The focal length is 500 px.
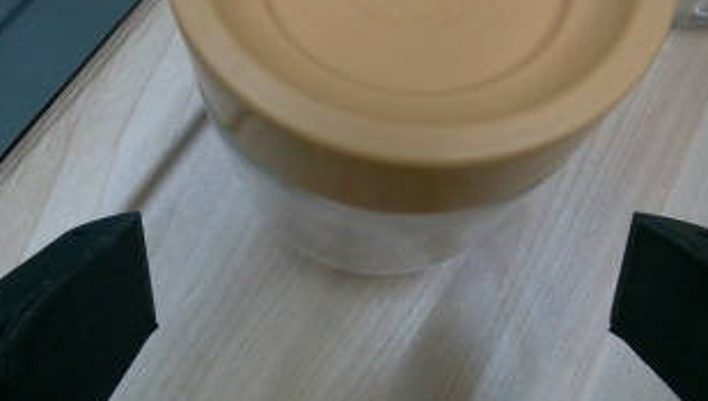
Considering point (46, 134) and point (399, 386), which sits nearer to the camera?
point (399, 386)

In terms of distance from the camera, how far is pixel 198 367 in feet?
0.45

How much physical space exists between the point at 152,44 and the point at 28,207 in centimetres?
6.6

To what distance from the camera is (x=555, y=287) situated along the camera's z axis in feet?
0.49

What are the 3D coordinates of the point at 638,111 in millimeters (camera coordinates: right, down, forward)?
(95, -30, 169)

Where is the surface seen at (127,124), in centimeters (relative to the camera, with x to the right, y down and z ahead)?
(-7.3, -2.4, 16.0)

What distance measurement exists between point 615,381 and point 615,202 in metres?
0.05

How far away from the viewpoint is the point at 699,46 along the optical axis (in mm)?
179

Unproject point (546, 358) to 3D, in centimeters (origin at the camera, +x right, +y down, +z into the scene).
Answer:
(5.5, 4.5, 14.1)

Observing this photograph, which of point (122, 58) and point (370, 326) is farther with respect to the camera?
point (122, 58)

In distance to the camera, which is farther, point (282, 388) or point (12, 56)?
point (12, 56)

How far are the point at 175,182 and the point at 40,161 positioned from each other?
0.04 metres

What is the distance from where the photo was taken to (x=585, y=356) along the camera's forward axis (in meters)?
0.14

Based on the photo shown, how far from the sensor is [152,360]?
0.446ft

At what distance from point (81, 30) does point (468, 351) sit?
161mm

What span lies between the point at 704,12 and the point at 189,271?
0.20 m

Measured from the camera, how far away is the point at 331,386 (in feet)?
0.45

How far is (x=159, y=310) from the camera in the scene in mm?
141

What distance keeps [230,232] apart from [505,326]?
0.282 ft

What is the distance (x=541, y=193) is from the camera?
15.8 centimetres

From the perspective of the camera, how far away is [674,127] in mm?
168
